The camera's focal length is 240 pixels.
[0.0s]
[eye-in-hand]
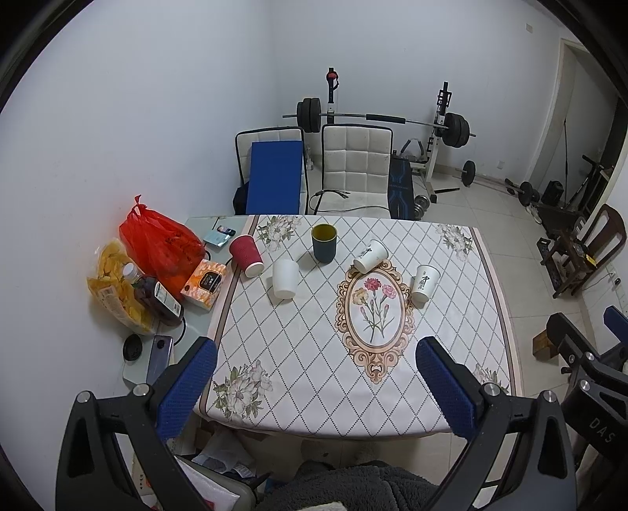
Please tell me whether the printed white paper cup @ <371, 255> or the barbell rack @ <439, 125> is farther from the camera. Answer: barbell rack
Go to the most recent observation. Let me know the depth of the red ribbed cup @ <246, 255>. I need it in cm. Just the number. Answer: 67.8
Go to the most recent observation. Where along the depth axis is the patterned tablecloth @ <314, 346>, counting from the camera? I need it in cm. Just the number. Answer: 57.0
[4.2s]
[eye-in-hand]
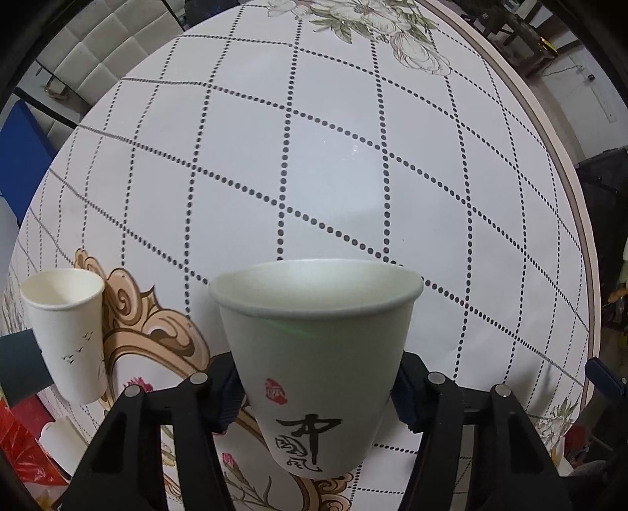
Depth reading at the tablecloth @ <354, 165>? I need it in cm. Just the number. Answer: 12.9
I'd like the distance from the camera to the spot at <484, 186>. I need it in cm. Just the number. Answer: 12.9
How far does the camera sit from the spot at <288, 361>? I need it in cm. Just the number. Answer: 6.1
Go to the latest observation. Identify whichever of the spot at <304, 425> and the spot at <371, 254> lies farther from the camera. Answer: spot at <371, 254>
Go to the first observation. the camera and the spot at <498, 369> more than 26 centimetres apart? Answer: Yes.
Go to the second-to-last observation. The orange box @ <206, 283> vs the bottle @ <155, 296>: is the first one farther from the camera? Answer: Yes.
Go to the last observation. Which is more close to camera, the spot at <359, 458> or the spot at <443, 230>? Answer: spot at <359, 458>
